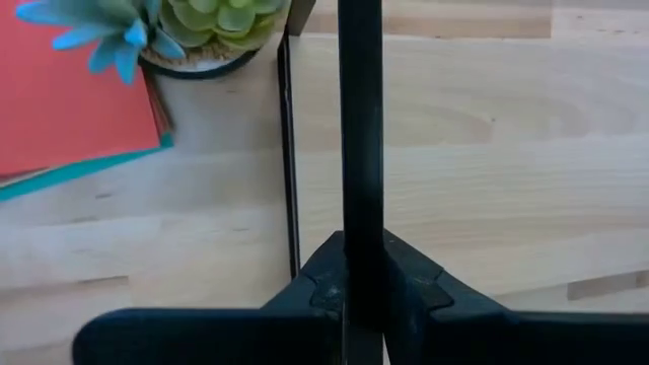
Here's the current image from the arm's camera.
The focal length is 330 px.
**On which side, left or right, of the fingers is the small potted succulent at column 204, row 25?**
left

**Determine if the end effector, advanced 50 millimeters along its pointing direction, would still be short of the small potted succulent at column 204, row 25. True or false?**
True

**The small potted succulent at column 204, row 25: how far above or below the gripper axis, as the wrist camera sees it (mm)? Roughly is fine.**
up 75

